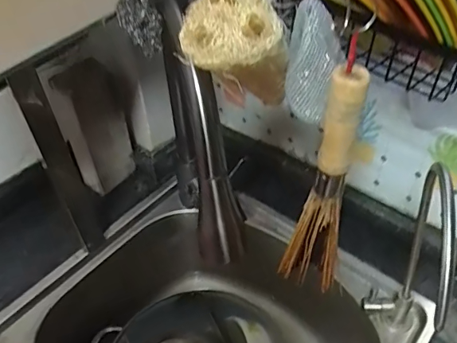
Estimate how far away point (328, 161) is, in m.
0.400
